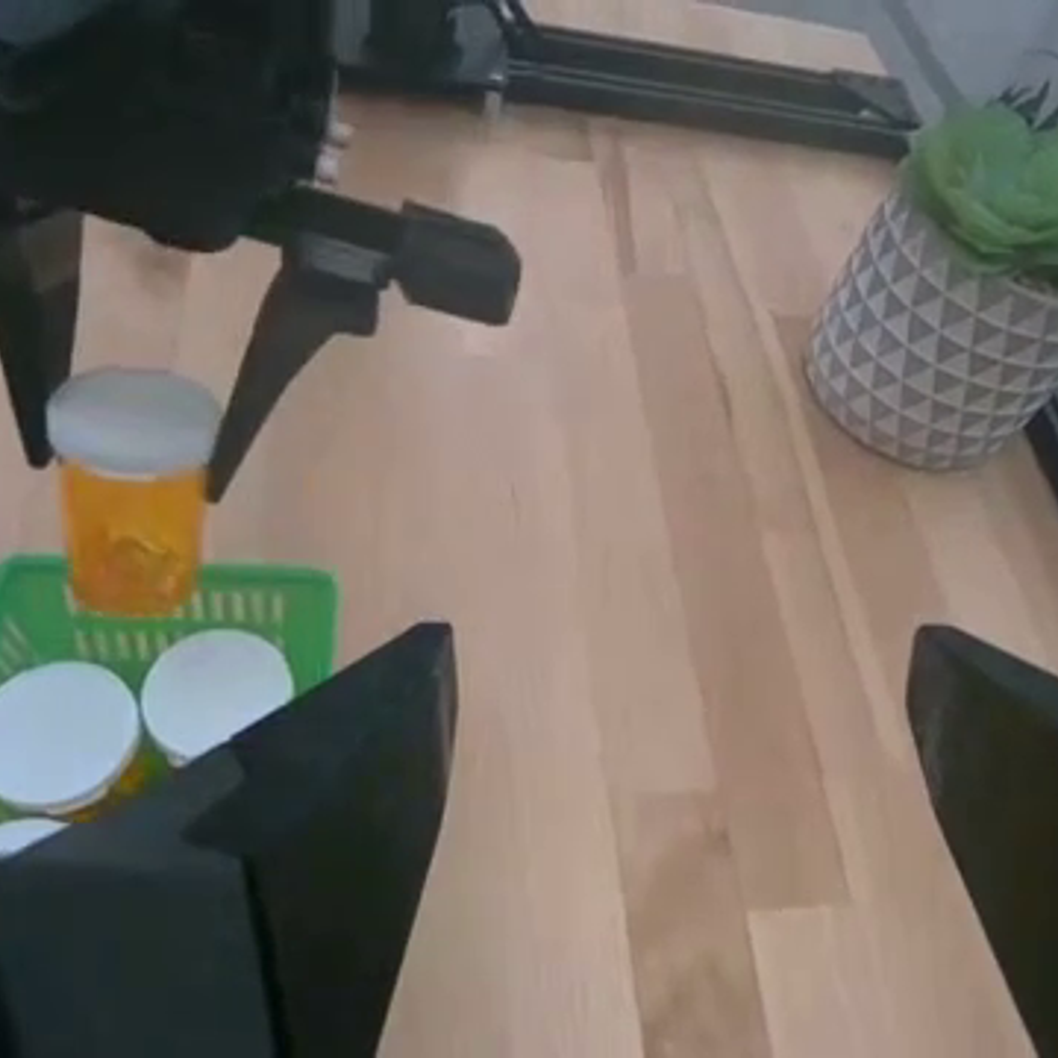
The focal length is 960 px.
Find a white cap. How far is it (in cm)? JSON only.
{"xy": [216, 689], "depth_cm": 29.9}
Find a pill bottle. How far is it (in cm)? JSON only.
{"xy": [130, 415], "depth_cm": 26.3}
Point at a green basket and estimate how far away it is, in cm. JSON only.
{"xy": [274, 601], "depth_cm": 35.2}
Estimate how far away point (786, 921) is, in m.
0.369
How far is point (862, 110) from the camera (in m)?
0.721
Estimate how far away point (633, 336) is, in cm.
54.5
